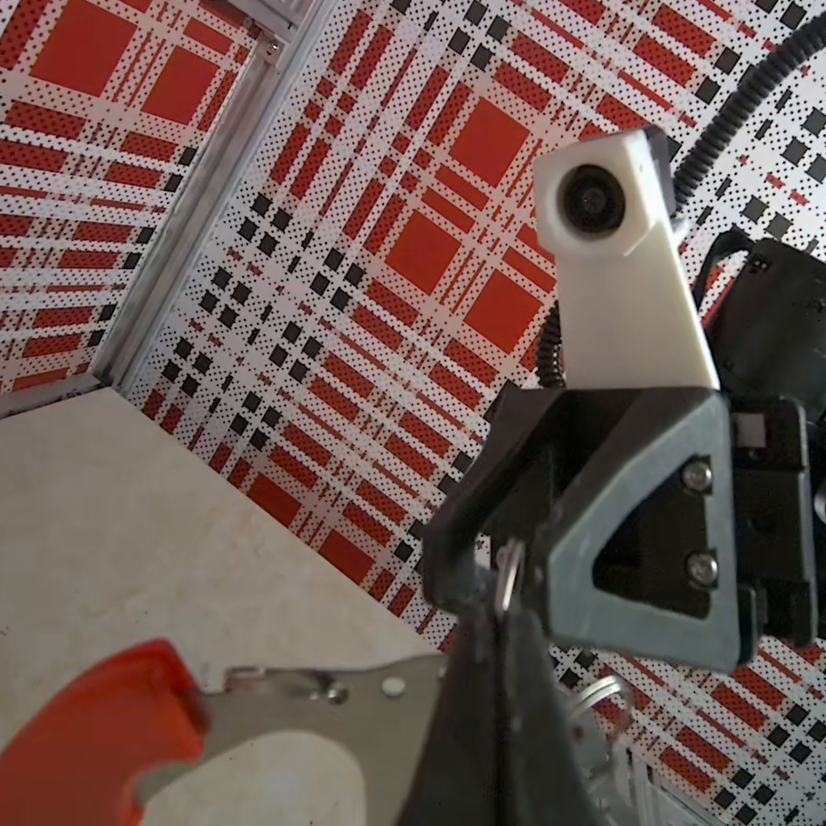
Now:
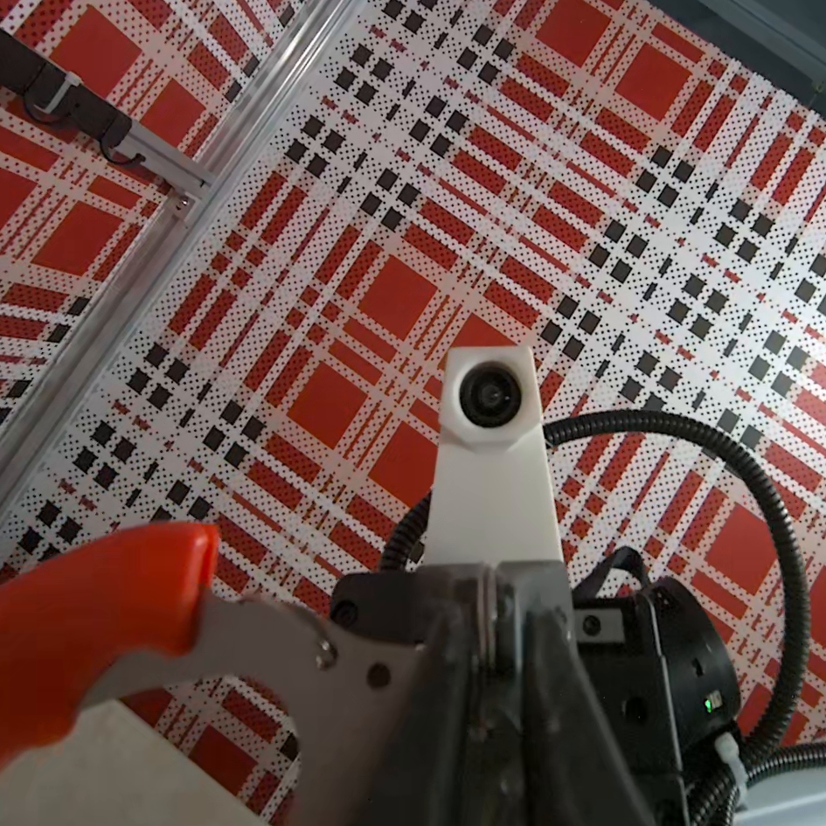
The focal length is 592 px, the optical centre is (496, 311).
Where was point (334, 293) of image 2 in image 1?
[425, 139]
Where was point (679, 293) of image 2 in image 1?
[797, 130]
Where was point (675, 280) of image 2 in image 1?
[793, 115]
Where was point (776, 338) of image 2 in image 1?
out of view
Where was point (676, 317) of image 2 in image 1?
[792, 158]
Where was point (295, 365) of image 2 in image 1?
[390, 214]
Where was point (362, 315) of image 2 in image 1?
[453, 162]
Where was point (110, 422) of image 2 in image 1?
[227, 268]
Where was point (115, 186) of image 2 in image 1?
[208, 29]
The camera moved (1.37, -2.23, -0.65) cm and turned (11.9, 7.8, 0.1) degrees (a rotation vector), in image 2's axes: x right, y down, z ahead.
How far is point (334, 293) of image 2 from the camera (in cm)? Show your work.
Match in image 1: (425, 139)
Lens distortion: small, but non-square pixels can throw off triangulation
Depth ~ 69.1 cm
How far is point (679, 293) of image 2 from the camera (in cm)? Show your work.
Match in image 1: (797, 130)
Lens distortion: small, but non-square pixels can throw off triangulation
Depth ~ 68.7 cm
